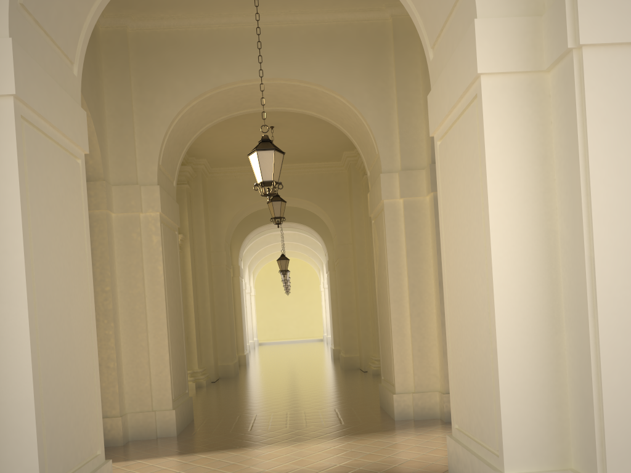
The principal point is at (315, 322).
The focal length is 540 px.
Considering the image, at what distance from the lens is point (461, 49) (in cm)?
454

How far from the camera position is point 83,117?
543cm

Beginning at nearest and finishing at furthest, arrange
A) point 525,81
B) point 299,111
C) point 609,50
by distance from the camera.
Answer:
point 609,50 → point 525,81 → point 299,111

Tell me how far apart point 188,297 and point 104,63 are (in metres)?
7.62

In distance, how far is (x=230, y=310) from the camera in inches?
691

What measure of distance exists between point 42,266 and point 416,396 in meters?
5.97

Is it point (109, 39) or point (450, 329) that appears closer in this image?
point (450, 329)

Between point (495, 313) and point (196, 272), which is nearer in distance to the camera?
point (495, 313)

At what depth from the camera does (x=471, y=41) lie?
4292mm

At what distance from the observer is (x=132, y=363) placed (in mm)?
8487

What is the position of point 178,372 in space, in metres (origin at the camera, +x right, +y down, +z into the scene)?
(-2.34, 0.86, 9.22)

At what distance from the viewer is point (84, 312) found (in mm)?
5212

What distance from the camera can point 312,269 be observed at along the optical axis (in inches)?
1726

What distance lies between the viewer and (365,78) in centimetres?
871

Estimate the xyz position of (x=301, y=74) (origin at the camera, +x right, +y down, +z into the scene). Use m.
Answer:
(-0.23, -3.99, 8.66)

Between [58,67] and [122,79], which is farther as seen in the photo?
[122,79]

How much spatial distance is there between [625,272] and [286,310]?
4017cm

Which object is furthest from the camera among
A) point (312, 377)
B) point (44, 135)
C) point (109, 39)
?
point (312, 377)

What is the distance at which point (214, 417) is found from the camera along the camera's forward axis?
1010 cm

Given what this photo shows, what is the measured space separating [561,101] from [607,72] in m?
0.34

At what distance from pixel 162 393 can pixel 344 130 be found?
573 cm

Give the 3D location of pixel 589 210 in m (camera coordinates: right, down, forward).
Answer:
(1.99, -0.81, 3.91)

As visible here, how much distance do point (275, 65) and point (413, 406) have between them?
232 inches
